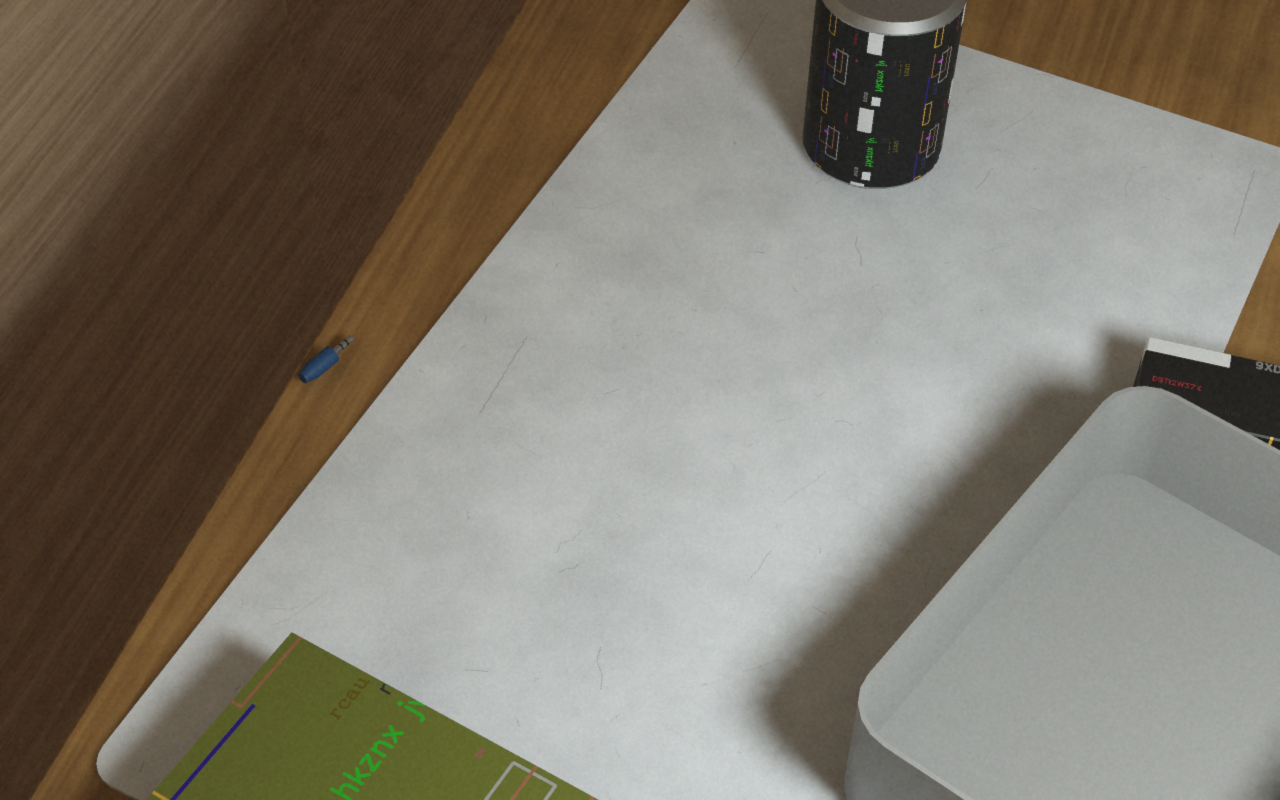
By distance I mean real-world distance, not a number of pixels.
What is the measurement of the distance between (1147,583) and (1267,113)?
0.34 meters

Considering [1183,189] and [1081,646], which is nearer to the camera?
[1081,646]

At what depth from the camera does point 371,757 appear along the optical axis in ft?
2.64

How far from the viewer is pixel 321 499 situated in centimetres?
92.5

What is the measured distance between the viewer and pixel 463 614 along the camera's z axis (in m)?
0.88

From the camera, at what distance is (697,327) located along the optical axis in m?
1.00

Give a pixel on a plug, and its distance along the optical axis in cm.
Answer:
[323, 361], 97.1 cm

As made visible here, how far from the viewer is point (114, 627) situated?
5.117 feet

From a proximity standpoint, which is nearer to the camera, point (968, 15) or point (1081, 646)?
point (1081, 646)

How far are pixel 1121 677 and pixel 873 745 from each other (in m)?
0.14

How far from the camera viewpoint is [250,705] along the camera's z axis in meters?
0.82

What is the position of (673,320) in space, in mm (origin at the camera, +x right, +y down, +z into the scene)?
(17, -39, 1000)

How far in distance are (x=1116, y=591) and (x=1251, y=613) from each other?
0.06 metres

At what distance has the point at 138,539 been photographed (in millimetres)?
1559

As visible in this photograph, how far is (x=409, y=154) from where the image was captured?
88.23 inches

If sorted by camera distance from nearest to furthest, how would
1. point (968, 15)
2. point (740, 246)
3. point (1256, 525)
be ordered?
point (1256, 525)
point (740, 246)
point (968, 15)

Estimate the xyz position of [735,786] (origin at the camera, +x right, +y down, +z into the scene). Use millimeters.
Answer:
(39, 158, 831)

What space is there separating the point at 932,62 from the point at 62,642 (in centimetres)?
81.8
